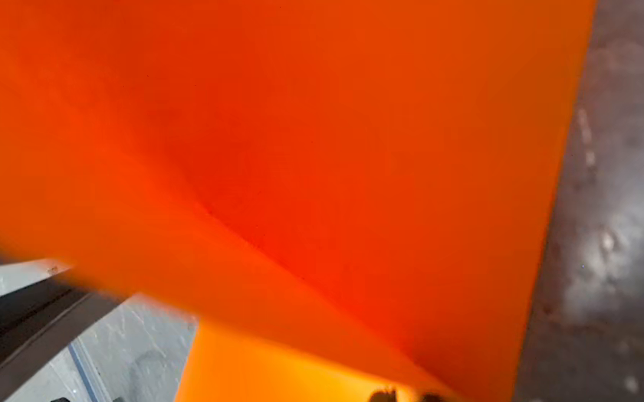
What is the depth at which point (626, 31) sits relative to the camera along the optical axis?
4.7cm

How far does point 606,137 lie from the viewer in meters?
0.05

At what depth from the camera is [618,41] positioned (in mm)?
49

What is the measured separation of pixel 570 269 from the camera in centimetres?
6.3

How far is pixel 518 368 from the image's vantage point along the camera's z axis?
7.7cm

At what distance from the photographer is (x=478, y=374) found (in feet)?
0.27
